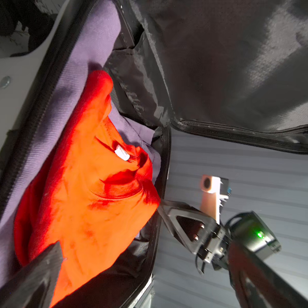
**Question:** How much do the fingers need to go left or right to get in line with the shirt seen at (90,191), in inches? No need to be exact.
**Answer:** left by 3 in

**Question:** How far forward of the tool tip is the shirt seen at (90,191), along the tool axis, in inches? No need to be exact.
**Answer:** 5 in

